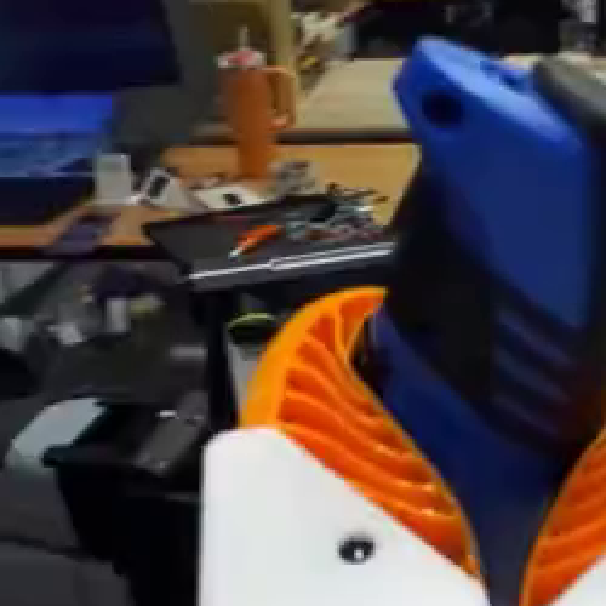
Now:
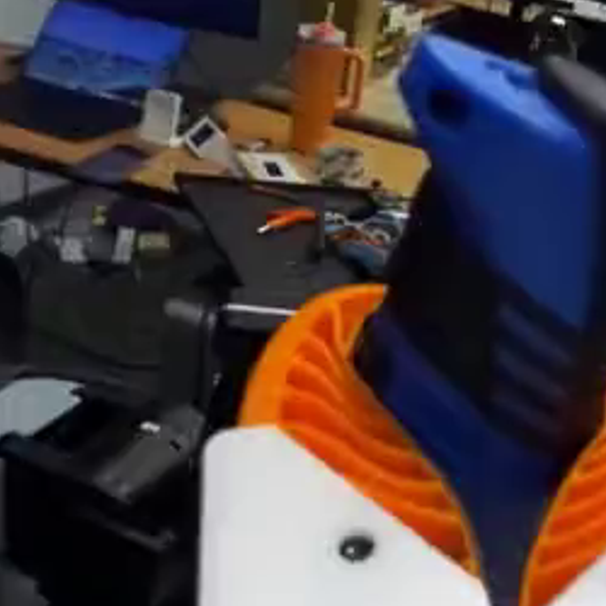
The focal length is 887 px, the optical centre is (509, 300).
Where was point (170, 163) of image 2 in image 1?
[135, 220]
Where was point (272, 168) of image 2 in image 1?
[231, 198]
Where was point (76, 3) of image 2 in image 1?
[2, 96]
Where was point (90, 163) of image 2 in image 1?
[61, 240]
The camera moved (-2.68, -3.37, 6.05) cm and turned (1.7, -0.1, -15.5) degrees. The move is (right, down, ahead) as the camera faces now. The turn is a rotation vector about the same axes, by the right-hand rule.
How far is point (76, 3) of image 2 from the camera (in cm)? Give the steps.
Match in image 1: (2, 96)
Lens distortion: small
Without the rotation = (2, 96) rotated by (-1.7, 0.1, 15.5) degrees = (77, -3)
Shift in y = -3 - 3 = -6 px, too small to triangulate
Depth by eye ~ 183.4 cm
